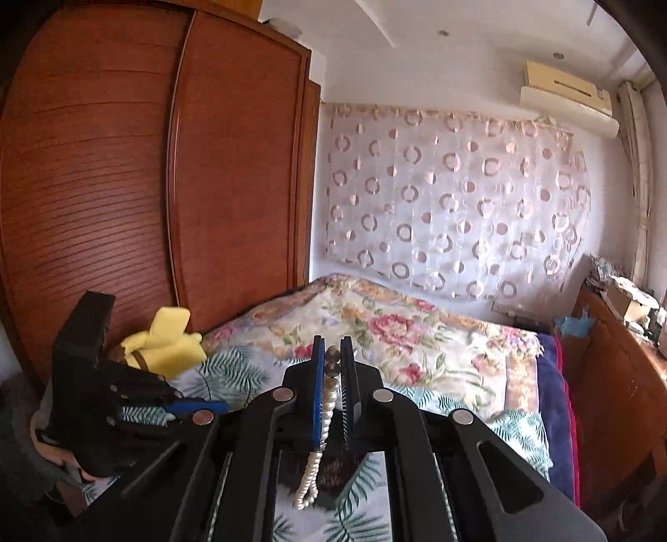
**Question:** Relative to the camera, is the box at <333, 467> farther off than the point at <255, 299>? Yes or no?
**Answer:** No.

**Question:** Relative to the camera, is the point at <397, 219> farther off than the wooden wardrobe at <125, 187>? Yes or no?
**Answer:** Yes.

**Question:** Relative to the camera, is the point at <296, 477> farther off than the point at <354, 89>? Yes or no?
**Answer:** No.

